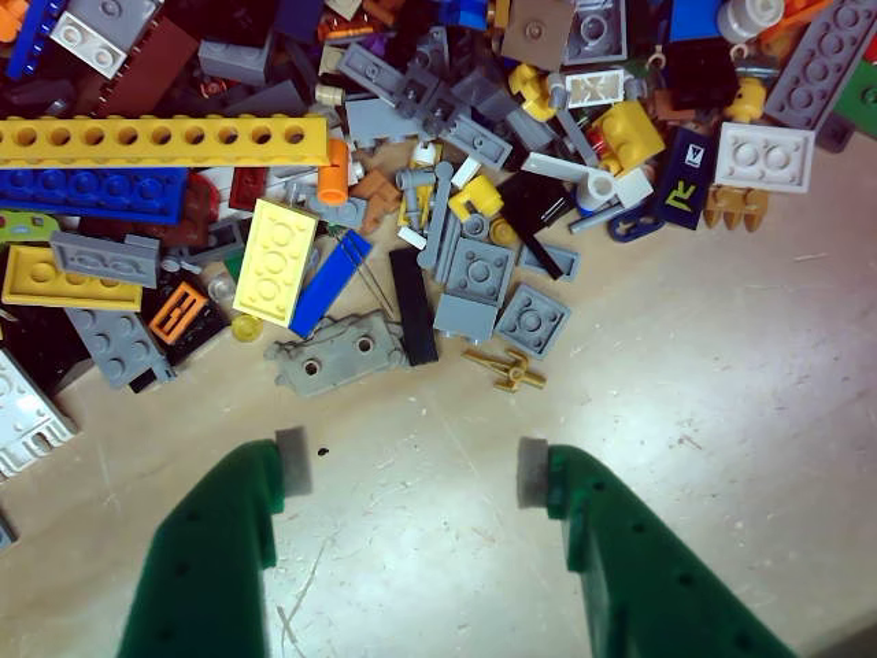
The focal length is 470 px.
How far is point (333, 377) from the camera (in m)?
0.186
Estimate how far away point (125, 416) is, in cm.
19.6
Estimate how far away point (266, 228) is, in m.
0.166
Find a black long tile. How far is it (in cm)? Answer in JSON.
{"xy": [413, 303], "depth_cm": 18.0}
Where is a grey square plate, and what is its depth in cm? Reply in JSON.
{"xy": [532, 317], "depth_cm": 18.2}
